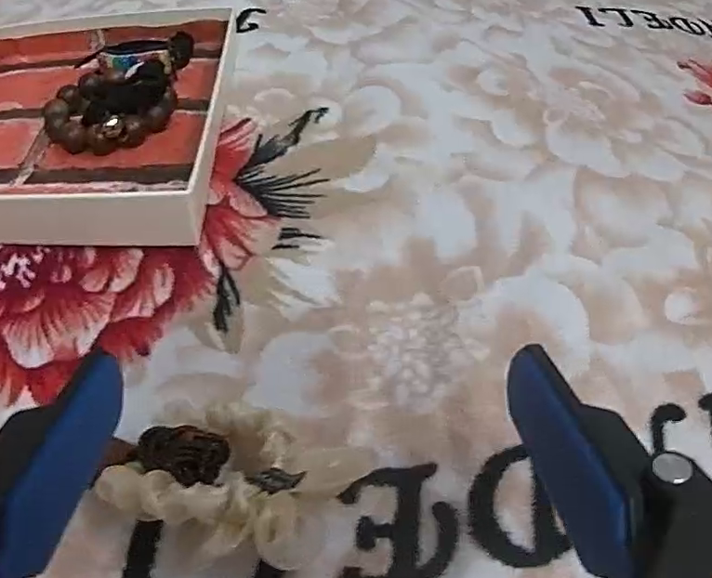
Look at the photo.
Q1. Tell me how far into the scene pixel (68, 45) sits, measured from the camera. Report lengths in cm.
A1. about 40.5 centimetres

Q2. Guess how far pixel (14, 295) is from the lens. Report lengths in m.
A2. about 0.247 metres

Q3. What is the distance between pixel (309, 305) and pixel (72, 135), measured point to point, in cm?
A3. about 18.7 centimetres

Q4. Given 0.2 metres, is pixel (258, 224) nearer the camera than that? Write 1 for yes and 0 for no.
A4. 0

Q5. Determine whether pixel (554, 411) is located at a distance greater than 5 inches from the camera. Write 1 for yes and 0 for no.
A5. 0

